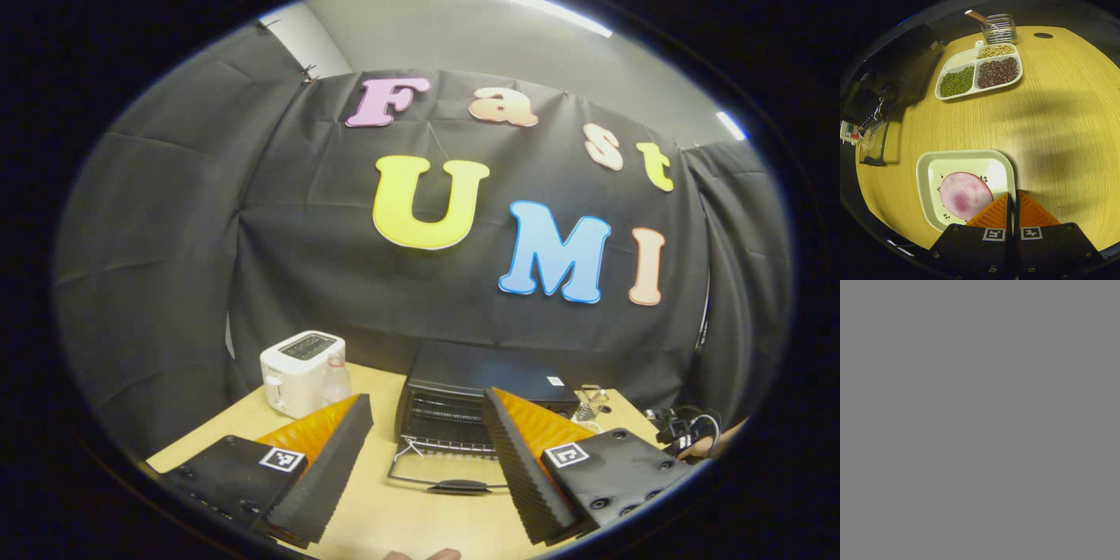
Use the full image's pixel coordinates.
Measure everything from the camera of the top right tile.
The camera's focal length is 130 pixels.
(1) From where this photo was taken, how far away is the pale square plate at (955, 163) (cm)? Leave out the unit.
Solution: 17.5
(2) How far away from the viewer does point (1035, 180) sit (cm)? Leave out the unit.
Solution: 13.1
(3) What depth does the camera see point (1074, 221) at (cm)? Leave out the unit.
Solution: 9.5
